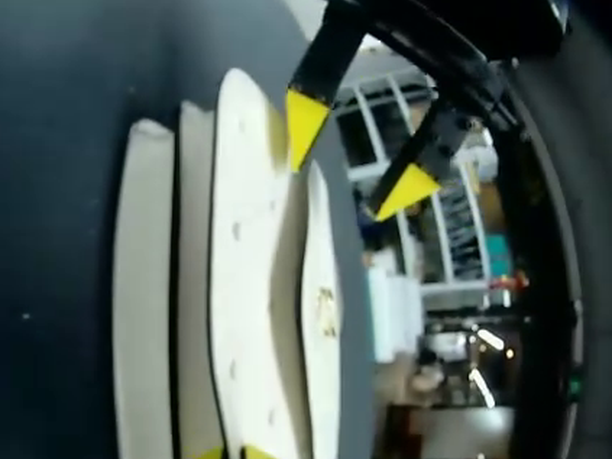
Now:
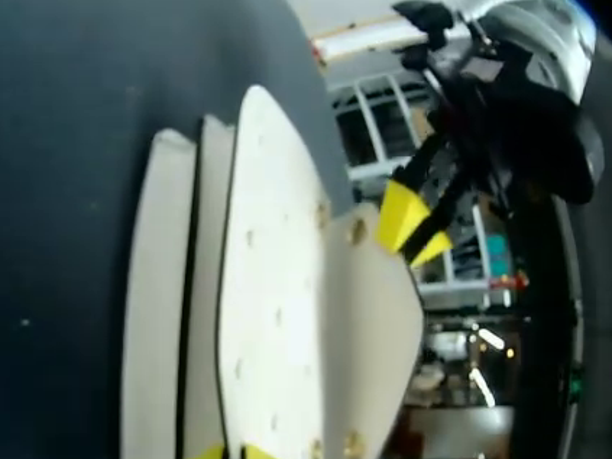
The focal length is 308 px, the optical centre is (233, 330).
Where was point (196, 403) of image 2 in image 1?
[188, 402]
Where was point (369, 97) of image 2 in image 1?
[369, 98]
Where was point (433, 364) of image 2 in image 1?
[432, 364]
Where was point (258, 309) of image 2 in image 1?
[249, 306]
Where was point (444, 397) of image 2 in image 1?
[444, 398]
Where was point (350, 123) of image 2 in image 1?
[350, 125]
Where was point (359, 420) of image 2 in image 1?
moved
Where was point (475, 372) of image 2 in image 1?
[474, 373]
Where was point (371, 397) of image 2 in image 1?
moved
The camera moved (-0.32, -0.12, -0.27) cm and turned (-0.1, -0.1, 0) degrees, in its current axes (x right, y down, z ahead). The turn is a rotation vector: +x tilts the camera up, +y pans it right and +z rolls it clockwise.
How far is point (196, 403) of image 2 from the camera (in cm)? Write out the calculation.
In image 1: (188, 402)
Lens distortion: small
Corrected for the turn = (188, 402) rotated by (0.1, 0.1, 0) degrees = (189, 401)
Parallax in x = 189 - 196 = -7 px, too small to triangulate
Estimated depth ≈ 14.2 cm
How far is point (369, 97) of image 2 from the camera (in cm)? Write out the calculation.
In image 1: (369, 98)
Lens distortion: too large to triangulate
Estimated depth ≈ 269.1 cm
